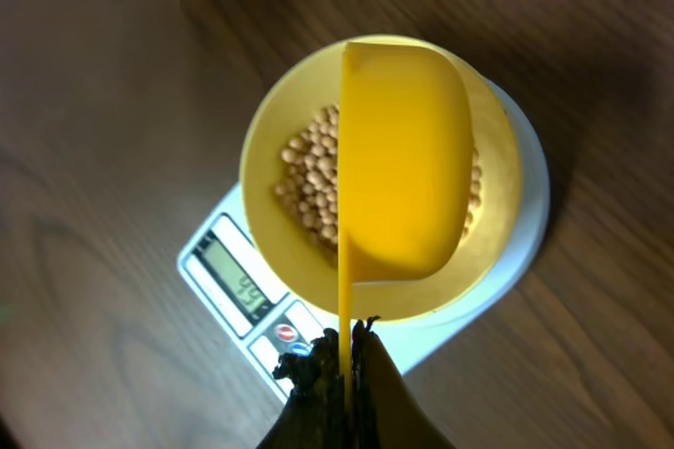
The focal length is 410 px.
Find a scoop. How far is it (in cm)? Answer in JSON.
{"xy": [405, 161], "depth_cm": 8.7}
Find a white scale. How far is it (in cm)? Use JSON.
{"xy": [271, 323], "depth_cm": 25.6}
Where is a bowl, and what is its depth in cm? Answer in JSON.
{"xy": [305, 91], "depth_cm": 18.6}
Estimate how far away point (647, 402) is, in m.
0.212
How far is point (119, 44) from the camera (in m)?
0.302
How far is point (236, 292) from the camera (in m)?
0.264
